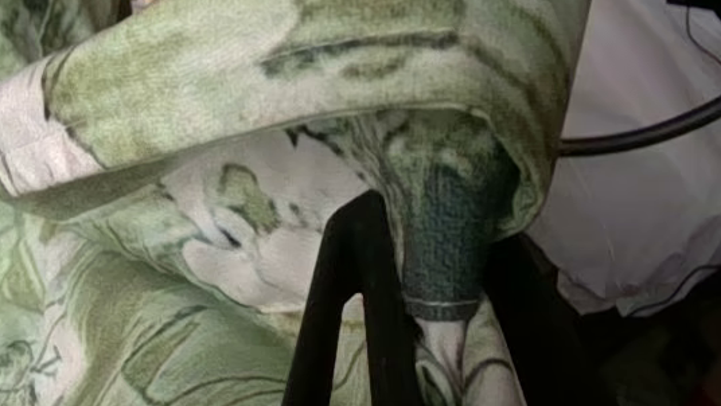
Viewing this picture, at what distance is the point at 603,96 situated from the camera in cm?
122.6

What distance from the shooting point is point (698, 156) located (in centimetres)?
118.2

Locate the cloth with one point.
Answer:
(82, 303)

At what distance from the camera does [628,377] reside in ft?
5.373

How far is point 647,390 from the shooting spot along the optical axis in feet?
5.438

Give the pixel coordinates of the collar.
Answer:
(437, 222)
